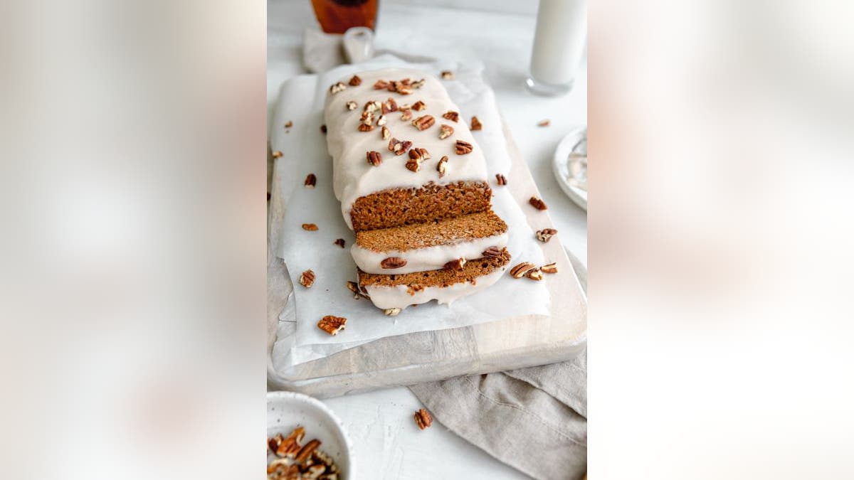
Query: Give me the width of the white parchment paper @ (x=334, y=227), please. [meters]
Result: Approximately 0.227 meters.
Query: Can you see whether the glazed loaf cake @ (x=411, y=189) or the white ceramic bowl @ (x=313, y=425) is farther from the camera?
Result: That's the glazed loaf cake.
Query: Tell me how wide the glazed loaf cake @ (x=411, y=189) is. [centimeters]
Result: Just about 12.0 centimeters.
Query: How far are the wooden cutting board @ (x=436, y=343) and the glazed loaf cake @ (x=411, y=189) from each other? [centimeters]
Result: Straight line: 12.5 centimeters.
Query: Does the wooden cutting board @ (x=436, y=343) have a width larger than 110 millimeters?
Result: Yes
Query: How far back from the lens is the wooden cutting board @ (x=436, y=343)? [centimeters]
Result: Around 59.9 centimeters.
